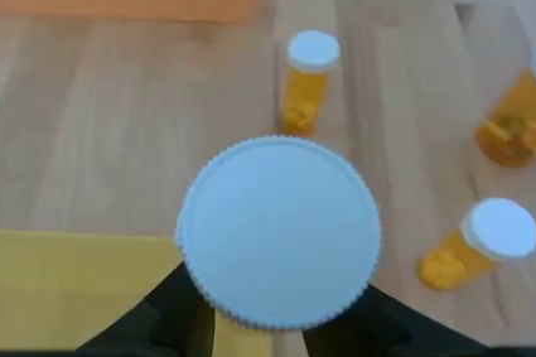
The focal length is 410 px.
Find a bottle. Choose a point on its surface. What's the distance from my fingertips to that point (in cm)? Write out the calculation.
Where the fingertips would meet: at (258, 268), depth: about 11.0 cm
Bottle: at (496, 239), depth: about 16.2 cm
Ahead = object depth - fingertip depth = 16.2 - 11.0 = 5.2 cm
Right of the fingertips: about 10.0 cm
Down from the fingertips: about -0.2 cm
Total distance = sqrt(ahead^2 + right^2 + down^2) = sqrt(5.2^2 + 10.0^2 + (-0.2)^2) = 11.3 cm
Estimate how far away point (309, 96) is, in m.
0.233
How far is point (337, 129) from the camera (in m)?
0.263
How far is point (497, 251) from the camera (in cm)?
16.0
